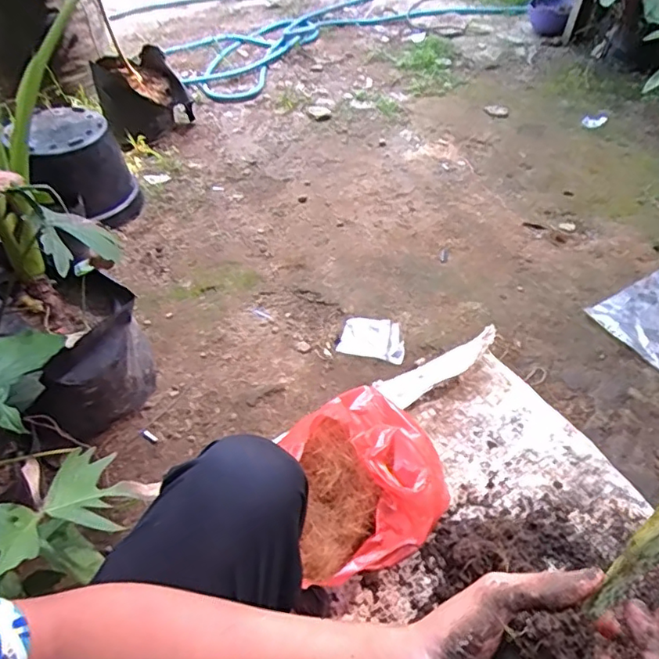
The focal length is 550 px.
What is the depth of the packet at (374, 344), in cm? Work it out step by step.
Edges: (340, 335), (404, 349)
Real span ~ 14.3 cm
Span in pixels = sqrt((404 - 340)**2 + (349 - 335)**2) = 66 px
Distance from the camera = focal length * real span / span in pixels = 550 * 14.3 / 66 = 119.2 cm
